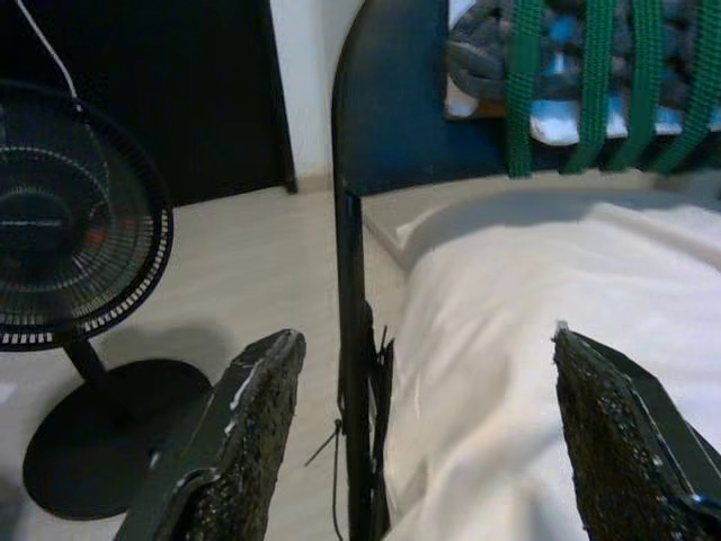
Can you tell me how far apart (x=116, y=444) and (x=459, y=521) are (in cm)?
82.6

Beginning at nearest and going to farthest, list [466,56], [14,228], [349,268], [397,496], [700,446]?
[700,446] < [397,496] < [466,56] < [349,268] < [14,228]

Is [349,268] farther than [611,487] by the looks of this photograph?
Yes

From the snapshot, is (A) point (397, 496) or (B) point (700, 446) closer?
(B) point (700, 446)

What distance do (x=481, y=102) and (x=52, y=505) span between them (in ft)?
3.009

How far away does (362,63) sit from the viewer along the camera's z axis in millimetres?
290

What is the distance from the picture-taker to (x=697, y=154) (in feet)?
0.931

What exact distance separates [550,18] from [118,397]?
90.3cm

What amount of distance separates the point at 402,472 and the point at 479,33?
23.7 centimetres

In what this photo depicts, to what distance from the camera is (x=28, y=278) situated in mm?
580

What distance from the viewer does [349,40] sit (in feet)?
0.962

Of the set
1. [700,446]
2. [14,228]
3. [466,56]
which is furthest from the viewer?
[14,228]

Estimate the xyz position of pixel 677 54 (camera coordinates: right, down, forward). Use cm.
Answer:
(16.9, -11.8, 25.0)

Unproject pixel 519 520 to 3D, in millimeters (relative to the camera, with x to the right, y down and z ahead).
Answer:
(53, 86, 160)

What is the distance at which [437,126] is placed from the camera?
0.952 ft

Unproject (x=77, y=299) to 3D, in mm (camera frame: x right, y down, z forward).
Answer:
(-390, 37, 617)

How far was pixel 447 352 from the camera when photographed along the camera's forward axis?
0.256 m

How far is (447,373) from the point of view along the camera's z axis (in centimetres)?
24.4

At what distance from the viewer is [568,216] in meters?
0.318

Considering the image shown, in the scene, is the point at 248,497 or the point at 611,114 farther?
the point at 611,114

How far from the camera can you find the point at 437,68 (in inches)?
10.96

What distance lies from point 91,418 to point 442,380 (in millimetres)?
829

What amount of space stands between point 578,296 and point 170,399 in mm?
796
